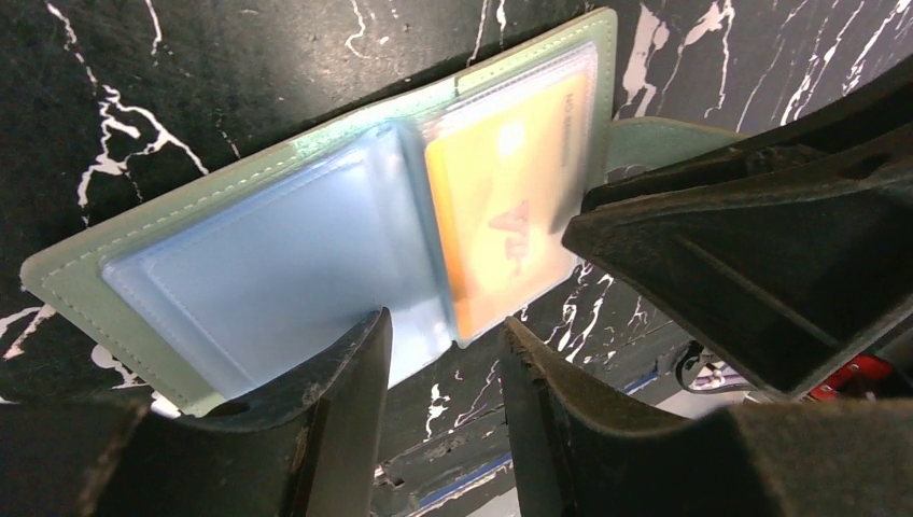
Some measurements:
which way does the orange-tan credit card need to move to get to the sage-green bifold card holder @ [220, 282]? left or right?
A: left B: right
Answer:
A
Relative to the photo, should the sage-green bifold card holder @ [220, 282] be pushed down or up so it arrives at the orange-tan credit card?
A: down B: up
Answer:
B
